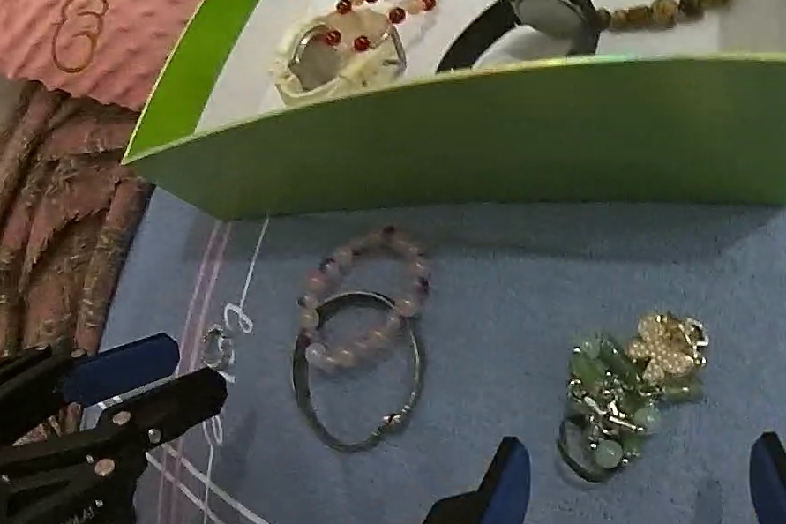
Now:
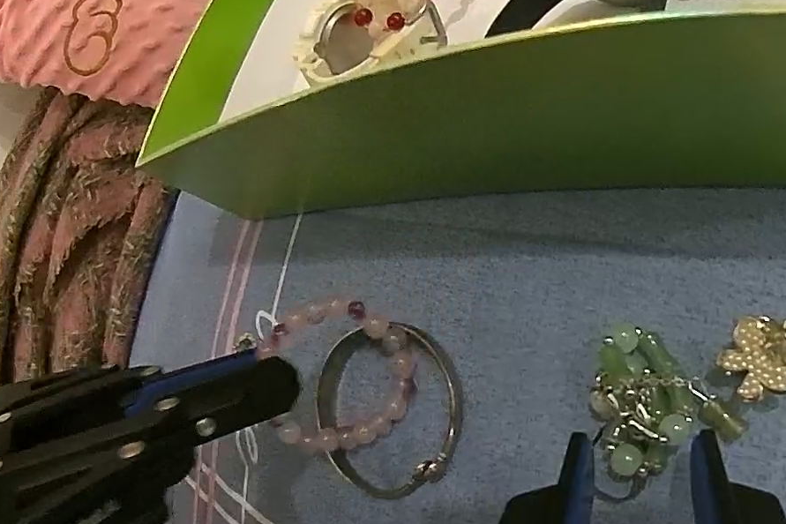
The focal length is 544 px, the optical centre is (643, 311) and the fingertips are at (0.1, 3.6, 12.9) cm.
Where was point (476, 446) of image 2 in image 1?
[422, 421]
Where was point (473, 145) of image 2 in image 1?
[431, 157]
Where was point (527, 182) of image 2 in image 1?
[472, 193]
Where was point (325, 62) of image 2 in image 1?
[298, 78]
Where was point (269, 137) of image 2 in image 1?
[243, 149]
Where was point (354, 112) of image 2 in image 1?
[321, 131]
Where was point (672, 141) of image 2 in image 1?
[597, 159]
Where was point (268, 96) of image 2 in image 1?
[244, 109]
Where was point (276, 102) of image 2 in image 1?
[251, 117]
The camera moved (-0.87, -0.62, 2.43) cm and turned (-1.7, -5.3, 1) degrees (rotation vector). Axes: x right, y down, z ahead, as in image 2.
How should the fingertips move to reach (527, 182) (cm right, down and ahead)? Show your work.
Same point in image 1: (472, 193)
Lens distortion: small
With the camera's turn undone = (472, 193) rotated by (1.7, 5.3, -1) degrees = (523, 182)
Parallax in x = 523 - 527 = -4 px, too small to triangulate
Depth: about 16.1 cm
Right of the camera: about -3.6 cm
Down from the camera: about -4.0 cm
Offset = (right, down, depth) - fingertips = (-3.6, -4.0, 16.1) - (0.1, 3.6, 12.9) = (-3.7, -7.6, 3.2) cm
Between the fingers? no
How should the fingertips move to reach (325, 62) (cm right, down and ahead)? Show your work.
Same point in image 1: (298, 78)
Lens distortion: too large to triangulate
Depth: about 17.6 cm
Right of the camera: about -12.9 cm
Down from the camera: about -10.1 cm
Offset = (right, down, depth) - fingertips = (-12.9, -10.1, 17.6) - (0.1, 3.6, 12.9) = (-13.0, -13.7, 4.7) cm
Between the fingers? no
